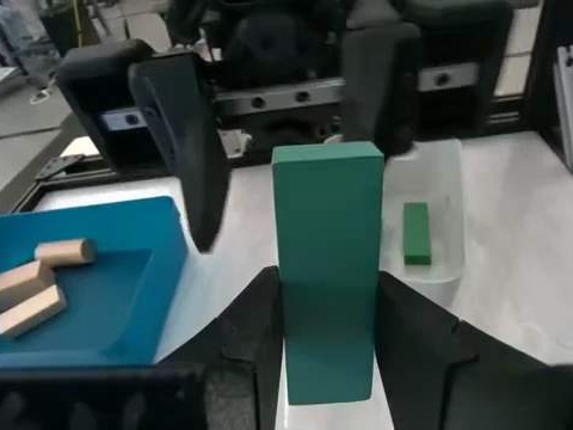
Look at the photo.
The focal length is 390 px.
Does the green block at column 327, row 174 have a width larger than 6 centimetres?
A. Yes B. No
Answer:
B.
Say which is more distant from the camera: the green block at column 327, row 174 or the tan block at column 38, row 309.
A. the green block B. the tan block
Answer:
B.
